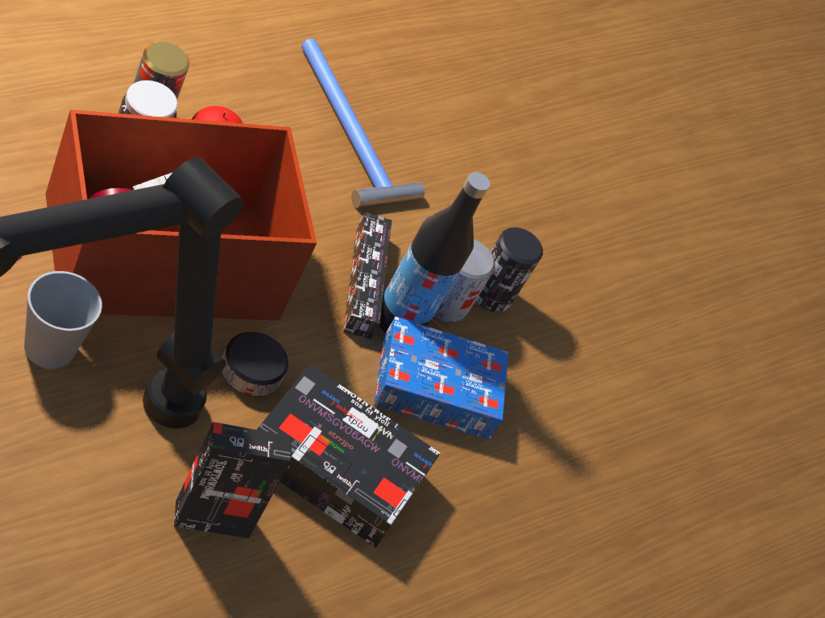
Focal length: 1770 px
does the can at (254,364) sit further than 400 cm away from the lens no
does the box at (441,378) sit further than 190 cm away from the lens yes
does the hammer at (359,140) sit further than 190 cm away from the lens yes
